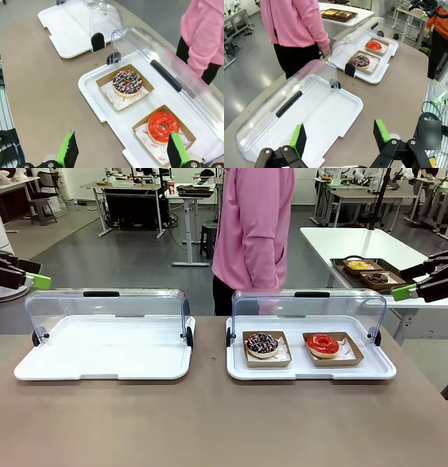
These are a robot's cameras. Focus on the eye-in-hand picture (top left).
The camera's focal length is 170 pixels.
Estimate the distance between the camera and the brown cardboard carton seen at (140,123). Reply in plain English.
Seen from the camera, the brown cardboard carton seen at (140,123) lies at a depth of 458 millimetres.

The spot at (152,1) and the spot at (23,109): which one is nearer to the camera? Reply in plain English.
Between the spot at (152,1) and the spot at (23,109), the one closer to the camera is the spot at (23,109).

What distance is there between the brown cardboard carton seen at (140,123) and the spot at (218,100)? Reply in plain English.
The estimated distance from the spot at (218,100) to the brown cardboard carton seen at (140,123) is 221 millimetres.

Assess if the spot at (218,100) is at a larger distance from the camera than the spot at (143,17). True or false?
False

Camera distance of the spot at (126,115)? Reply in plain English.
From the lens, the spot at (126,115) is about 495 millimetres away.

How far back from the lens is the spot at (115,121)? Reply in plain English.
The spot at (115,121) sits 482 millimetres from the camera.

The spot at (23,107) — depth? Reply in plain English.
The spot at (23,107) lies at roughly 517 millimetres from the camera.

